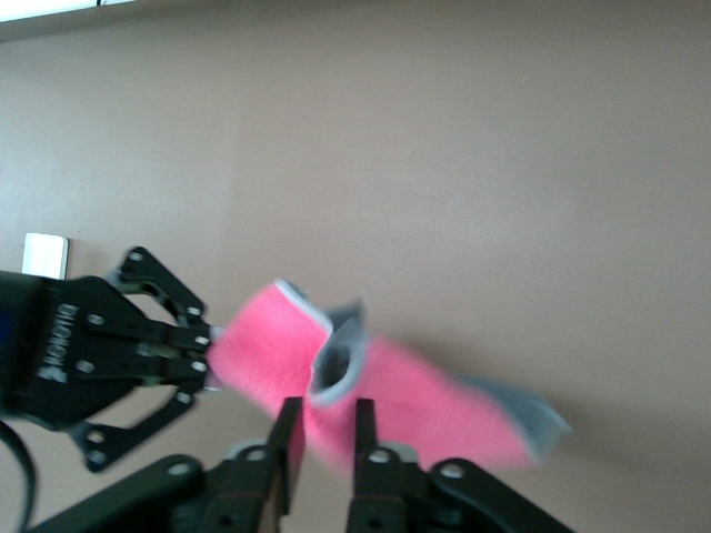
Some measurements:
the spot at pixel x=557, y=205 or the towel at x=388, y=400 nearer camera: The towel at x=388, y=400
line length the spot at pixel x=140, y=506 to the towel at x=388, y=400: 0.125 metres
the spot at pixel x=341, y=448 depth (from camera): 0.165 metres
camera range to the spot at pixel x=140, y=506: 0.096 metres
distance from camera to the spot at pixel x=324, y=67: 0.569 metres
